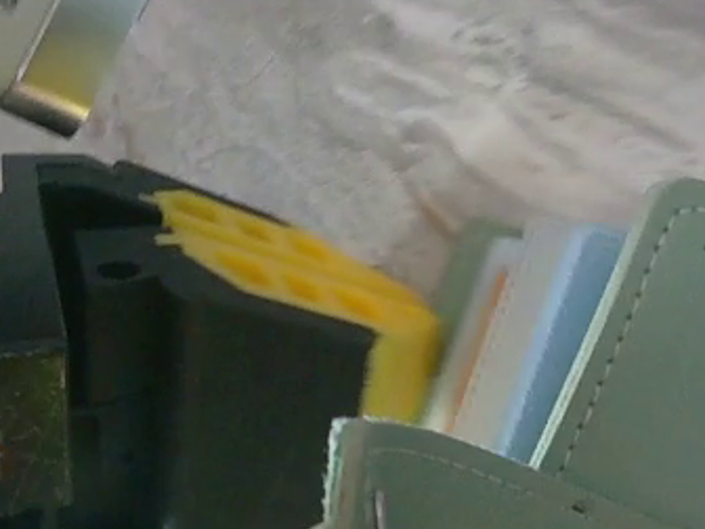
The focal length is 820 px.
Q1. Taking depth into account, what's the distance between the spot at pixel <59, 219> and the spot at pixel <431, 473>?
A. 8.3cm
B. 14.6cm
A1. A

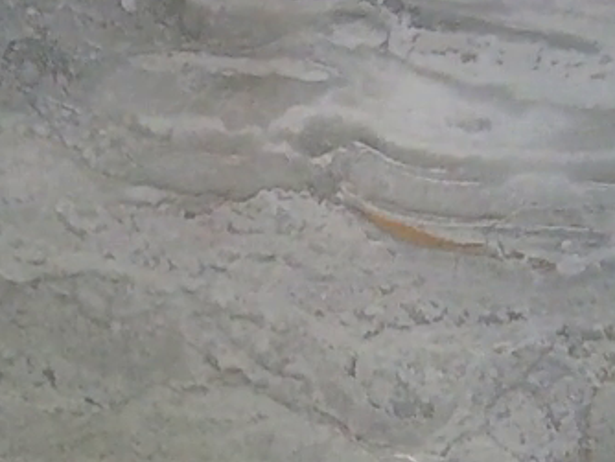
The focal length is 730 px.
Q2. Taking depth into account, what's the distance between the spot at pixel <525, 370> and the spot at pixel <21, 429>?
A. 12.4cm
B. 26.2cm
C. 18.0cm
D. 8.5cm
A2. D

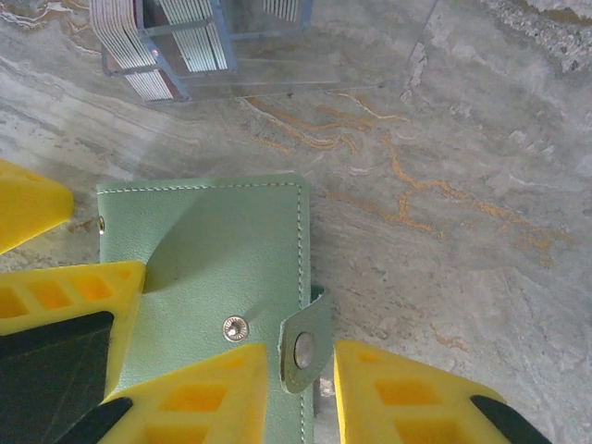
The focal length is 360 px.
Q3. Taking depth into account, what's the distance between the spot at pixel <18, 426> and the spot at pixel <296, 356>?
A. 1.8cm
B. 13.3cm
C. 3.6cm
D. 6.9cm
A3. D

